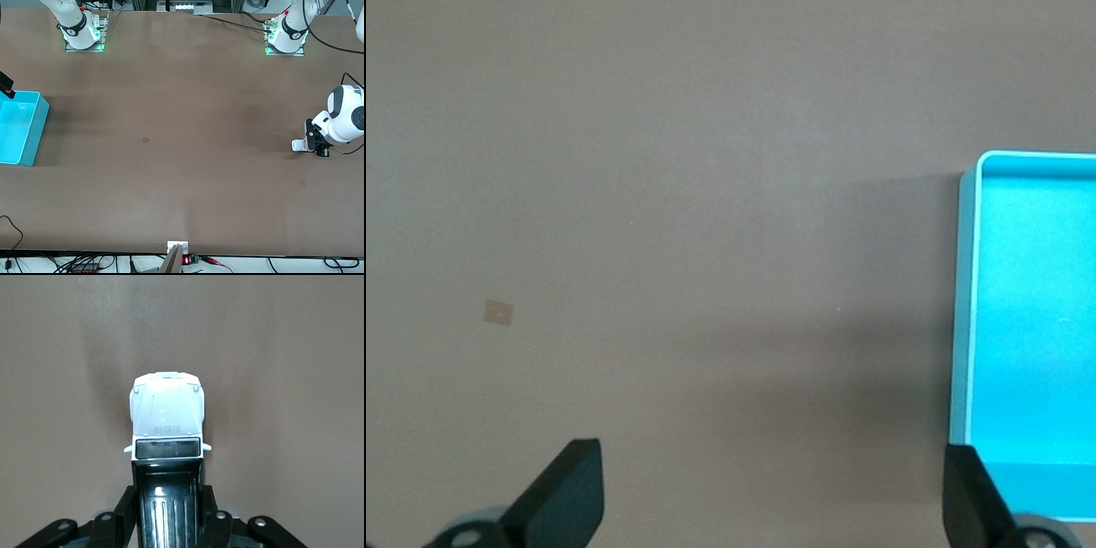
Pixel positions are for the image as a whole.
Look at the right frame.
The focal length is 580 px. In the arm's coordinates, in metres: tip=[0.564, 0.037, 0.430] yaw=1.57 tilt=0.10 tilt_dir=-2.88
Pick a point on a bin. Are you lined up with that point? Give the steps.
Bin: pixel (964, 333)
Where the gripper would land: (814, 296)
Offset right in the image: about 0.139 m
Offset up in the image: about -0.029 m
Image right, in the arm's axes = (cos(yaw), sin(yaw)) = (cos(1.57), sin(1.57)) = (0.001, 1.000)
Image up, in the arm's axes = (-sin(yaw), cos(yaw)) = (-1.000, 0.001)
Move = offset right * image right + offset up * image up = 0.139 * (0.001, 1.000) + (-0.029) * (-1.000, 0.001) = (0.029, 0.139) m
New position = tip + move = (0.564, 0.037) + (0.029, 0.139) = (0.593, 0.176) m
Length of the move = sqrt(0.029^2 + 0.139^2) = 0.142 m
Lined up (within 0.02 m)? 0.142 >= 0.02, so no
